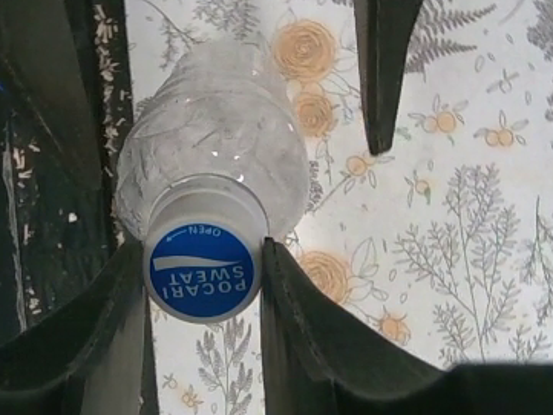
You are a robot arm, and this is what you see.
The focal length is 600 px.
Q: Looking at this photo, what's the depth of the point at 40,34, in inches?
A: 6.3
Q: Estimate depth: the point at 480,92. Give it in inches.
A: 15.0
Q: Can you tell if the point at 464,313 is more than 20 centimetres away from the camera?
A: yes
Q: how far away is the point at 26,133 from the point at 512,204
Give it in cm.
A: 31.5
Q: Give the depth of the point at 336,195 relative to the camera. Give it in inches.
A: 15.2
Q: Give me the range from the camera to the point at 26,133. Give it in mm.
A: 389
